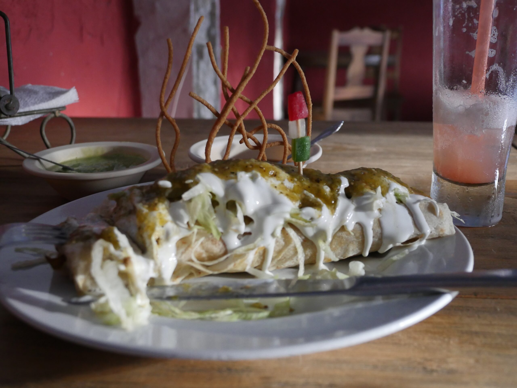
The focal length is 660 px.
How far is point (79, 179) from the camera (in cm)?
47.2
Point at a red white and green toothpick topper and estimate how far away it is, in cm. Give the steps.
Pixel: (298, 127)
Edges: (295, 92), (300, 166)
Apparent size = √((300 − 295)² + (166 − 92)²) = 74 px
True size ≈ 4.8 cm
Distance = focal length × true size / apparent size = 660 × 4.8 / 74 = 42.8 cm
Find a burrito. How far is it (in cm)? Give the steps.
Pixel: (239, 227)
Edges: (59, 252), (444, 206)
Apparent size = √((444 − 59)² + (252 − 206)²) = 388 px
True size ≈ 22.5 cm
Distance = focal length × true size / apparent size = 660 × 22.5 / 388 = 38.3 cm
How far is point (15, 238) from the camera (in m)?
0.350
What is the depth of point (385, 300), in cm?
33.9
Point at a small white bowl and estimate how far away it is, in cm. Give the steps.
Pixel: (93, 178)
Edges: (24, 169), (160, 161)
Apparent size = √((160 − 24)² + (169 − 161)²) = 136 px
True size ≈ 10.2 cm
Distance = focal length × true size / apparent size = 660 × 10.2 / 136 = 49.5 cm
